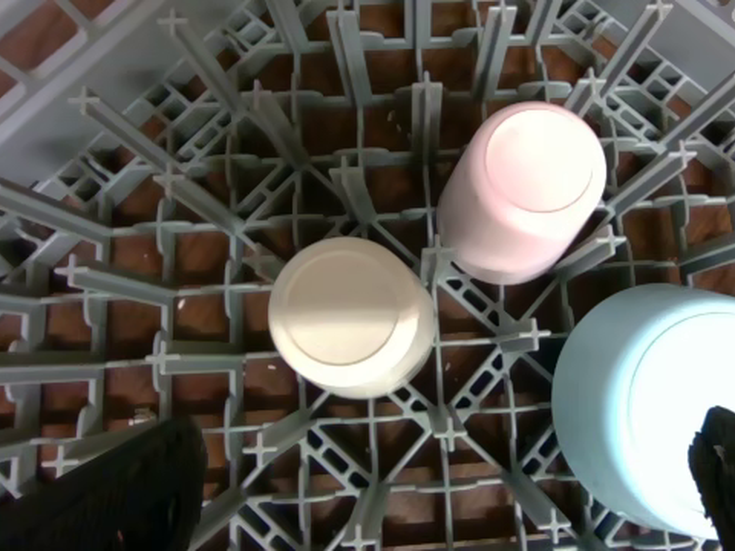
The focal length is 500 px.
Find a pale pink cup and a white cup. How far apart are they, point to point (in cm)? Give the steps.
Pale pink cup: at (525, 185), depth ≈ 20.1 cm
White cup: at (351, 322), depth ≈ 18.7 cm
Gap in the image plane ≈ 8.7 cm
Depth gap = 20.1 − 18.7 = 1.4 cm
Total distance = √(gap in the image plane² + depth gap²) = √(8.7² + 1.4²) = 8.8 cm
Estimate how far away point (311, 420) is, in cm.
27.6
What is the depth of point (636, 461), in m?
0.194
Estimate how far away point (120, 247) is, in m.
0.293
